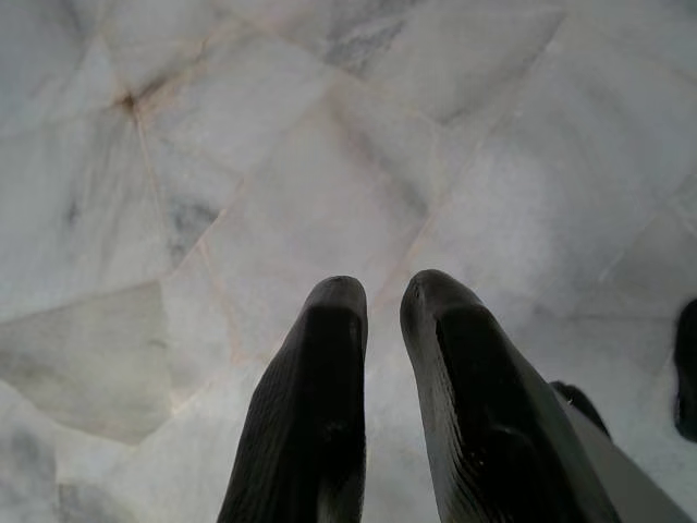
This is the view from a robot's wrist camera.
Question: From this vantage point, how far off is the spot at (616,106)?
Answer: About 651 millimetres.

Question: Please compute the straight-line distance between the spot at (616,106) and the spot at (500,154).
Answer: Somewhere around 181 millimetres.

Question: Which is closer to the camera if you compare the spot at (40,460) and the spot at (500,85)?
Answer: The spot at (500,85), it seems.

Question: depth from camera for the spot at (279,226)
Answer: Roughly 724 millimetres from the viewpoint.

